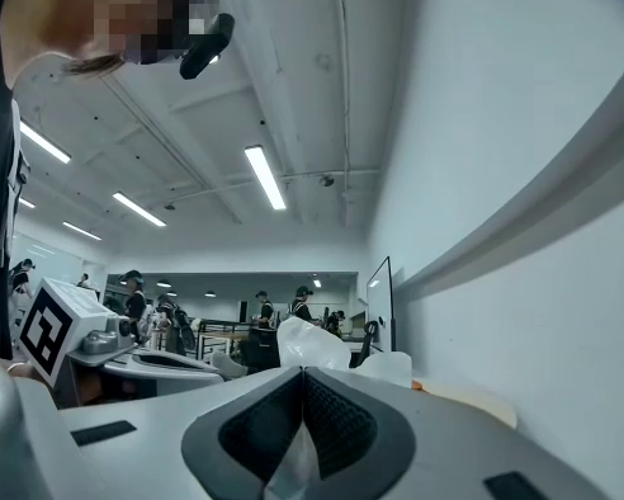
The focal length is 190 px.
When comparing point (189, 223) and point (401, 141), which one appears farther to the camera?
point (189, 223)

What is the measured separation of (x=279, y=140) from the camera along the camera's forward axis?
222.3cm

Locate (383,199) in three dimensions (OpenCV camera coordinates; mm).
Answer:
(920, -656, 2378)

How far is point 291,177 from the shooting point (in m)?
2.634

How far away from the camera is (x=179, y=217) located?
432.2cm

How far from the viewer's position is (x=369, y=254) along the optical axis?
11.220 feet

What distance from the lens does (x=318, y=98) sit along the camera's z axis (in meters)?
1.860

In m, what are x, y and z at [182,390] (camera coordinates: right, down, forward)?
(-0.109, 0.115, 0.115)

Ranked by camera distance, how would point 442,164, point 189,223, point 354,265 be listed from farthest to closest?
point 189,223
point 354,265
point 442,164

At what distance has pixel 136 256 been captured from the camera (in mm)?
4467

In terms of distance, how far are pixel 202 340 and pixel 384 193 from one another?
4.427 metres

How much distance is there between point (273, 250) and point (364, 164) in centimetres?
252.2

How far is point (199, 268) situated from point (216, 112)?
3.369 meters

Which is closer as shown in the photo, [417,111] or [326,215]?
[417,111]

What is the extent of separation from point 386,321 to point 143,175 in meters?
4.775

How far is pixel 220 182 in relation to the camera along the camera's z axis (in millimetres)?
3177

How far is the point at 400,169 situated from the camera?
66.71 inches

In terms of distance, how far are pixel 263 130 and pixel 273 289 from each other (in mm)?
4316

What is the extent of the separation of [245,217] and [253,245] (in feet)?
2.240

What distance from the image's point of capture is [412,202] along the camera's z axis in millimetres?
1453

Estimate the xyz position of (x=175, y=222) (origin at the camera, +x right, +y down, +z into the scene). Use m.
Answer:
(-3.664, -0.811, 4.526)

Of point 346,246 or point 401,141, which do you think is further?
point 346,246

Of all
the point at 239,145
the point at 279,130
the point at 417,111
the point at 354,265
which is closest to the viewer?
the point at 417,111
